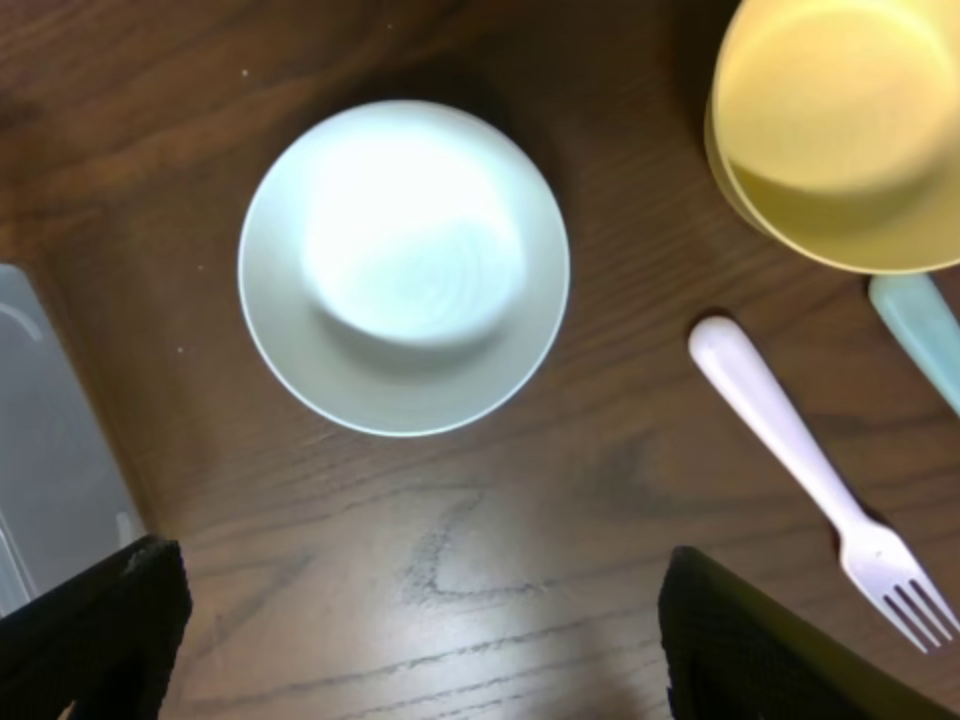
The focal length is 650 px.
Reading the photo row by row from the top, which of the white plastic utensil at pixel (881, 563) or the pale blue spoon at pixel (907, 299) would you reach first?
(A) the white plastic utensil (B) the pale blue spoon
(B) the pale blue spoon
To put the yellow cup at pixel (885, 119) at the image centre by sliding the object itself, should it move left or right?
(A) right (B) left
(B) left
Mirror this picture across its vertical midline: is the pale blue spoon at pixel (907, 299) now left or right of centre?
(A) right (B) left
(B) left
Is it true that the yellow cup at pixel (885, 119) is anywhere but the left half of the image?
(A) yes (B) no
(A) yes
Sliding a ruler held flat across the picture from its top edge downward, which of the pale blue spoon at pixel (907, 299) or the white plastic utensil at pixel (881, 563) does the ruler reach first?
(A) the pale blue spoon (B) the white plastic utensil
(A) the pale blue spoon
